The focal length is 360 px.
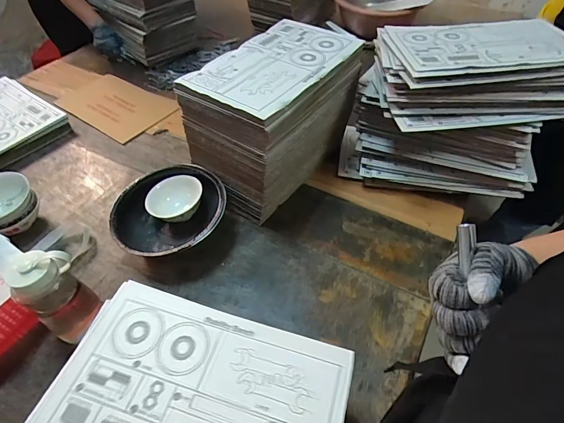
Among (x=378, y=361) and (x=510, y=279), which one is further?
(x=378, y=361)

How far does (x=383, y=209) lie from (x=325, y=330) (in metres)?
0.350

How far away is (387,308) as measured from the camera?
704mm

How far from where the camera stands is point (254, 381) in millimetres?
481

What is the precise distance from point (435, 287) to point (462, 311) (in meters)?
0.032

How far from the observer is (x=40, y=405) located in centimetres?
46.4

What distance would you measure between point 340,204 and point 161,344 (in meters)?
0.549

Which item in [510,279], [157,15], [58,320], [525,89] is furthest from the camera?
[157,15]

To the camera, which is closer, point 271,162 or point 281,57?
point 271,162

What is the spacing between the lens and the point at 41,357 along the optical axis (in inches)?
26.04

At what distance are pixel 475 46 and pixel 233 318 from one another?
756mm

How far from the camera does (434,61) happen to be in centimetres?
73.2

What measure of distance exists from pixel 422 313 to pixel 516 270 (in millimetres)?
413

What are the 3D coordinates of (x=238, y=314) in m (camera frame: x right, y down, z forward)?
(-0.086, 0.204, 0.704)

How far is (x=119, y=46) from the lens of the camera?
4.519ft

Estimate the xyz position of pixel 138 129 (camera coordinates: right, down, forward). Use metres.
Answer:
(-0.447, -0.256, 1.108)

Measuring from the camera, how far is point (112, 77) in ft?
4.198

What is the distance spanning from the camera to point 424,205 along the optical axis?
88.0 centimetres

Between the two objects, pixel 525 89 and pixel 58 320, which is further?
pixel 525 89

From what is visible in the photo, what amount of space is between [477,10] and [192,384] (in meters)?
2.281

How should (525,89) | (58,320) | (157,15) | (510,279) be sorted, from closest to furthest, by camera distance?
(510,279) → (58,320) → (525,89) → (157,15)

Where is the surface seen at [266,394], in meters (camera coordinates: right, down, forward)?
(-0.020, 0.242, 0.470)

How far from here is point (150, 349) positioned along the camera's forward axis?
50.9 centimetres
